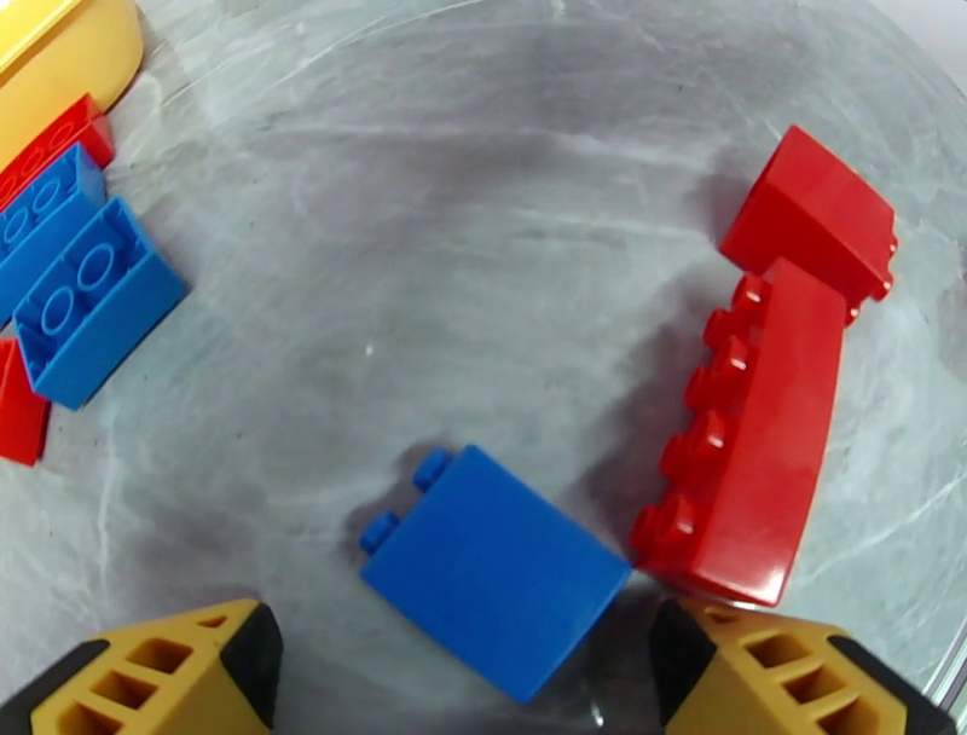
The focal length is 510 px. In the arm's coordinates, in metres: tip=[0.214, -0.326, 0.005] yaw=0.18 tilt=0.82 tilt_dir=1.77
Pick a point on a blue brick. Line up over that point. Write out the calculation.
Blue brick: pixel (497, 567)
Where the gripper would land: (481, 628)
Error right in the image ≈ 0.002 m
Error up in the image ≈ 0.013 m
Image right, in the arm's axes = (cos(yaw), sin(yaw)) = (cos(0.18), sin(0.18)) = (0.984, 0.179)
Image up, in the arm's axes = (-sin(yaw), cos(yaw)) = (-0.179, 0.984)
Move = error right · image right + error up · image up = 0.002 · (0.984, 0.179) + 0.013 · (-0.179, 0.984) = (0.000, 0.013) m
Target = tip + move = (0.214, -0.326) + (0.000, 0.013) = (0.214, -0.313) m
Length of the move = √(0.000² + 0.013²) = 0.013 m
Lined up to begin with (within 0.02 m)? 0.013 < 0.02, so yes
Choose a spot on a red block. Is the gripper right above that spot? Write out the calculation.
Red block: pixel (817, 218)
Where the gripper would land: (481, 628)
Error right in the image ≈ 0.076 m
Error up in the image ≈ 0.080 m
Image right, in the arm's axes = (cos(yaw), sin(yaw)) = (cos(0.18), sin(0.18)) = (0.984, 0.179)
Image up, in the arm's axes = (-sin(yaw), cos(yaw)) = (-0.179, 0.984)
Move = error right · image right + error up · image up = 0.076 · (0.984, 0.179) + 0.080 · (-0.179, 0.984) = (0.060, 0.092) m
Target = tip + move = (0.214, -0.326) + (0.060, 0.092) = (0.274, -0.234) m
Length of the move = √(0.060² + 0.092²) = 0.110 m
Lined up (within 0.02 m)? 0.110 ≥ 0.02, so no
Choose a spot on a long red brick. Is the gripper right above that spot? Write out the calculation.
Long red brick: pixel (750, 447)
Where the gripper would land: (481, 628)
Error right in the image ≈ 0.044 m
Error up in the image ≈ 0.030 m
Image right, in the arm's axes = (cos(yaw), sin(yaw)) = (cos(0.18), sin(0.18)) = (0.984, 0.179)
Image up, in the arm's axes = (-sin(yaw), cos(yaw)) = (-0.179, 0.984)
Move = error right · image right + error up · image up = 0.044 · (0.984, 0.179) + 0.030 · (-0.179, 0.984) = (0.038, 0.037) m
Target = tip + move = (0.214, -0.326) + (0.038, 0.037) = (0.252, -0.289) m
Length of the move = √(0.038² + 0.037²) = 0.053 m
Lined up (within 0.02 m)? 0.053 ≥ 0.02, so no
